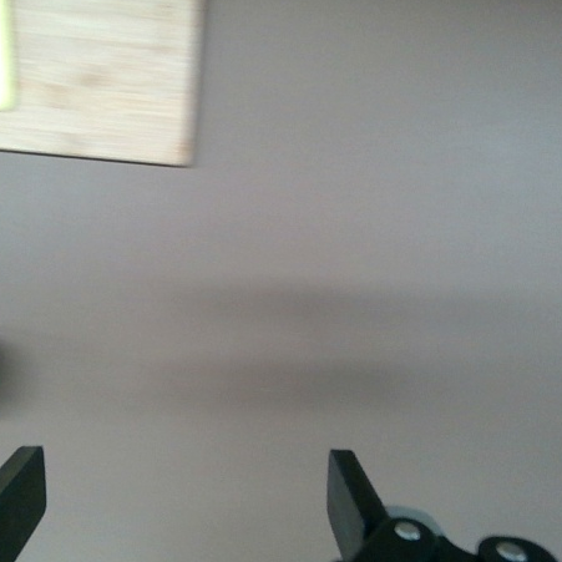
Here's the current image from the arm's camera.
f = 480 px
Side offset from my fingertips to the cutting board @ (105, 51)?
Left 8.4 centimeters
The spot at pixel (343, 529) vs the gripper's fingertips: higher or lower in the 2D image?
Lower
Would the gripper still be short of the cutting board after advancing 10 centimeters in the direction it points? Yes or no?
Yes
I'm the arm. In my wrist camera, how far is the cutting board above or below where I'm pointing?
Up 22.3 centimeters
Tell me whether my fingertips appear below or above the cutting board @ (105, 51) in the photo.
Below
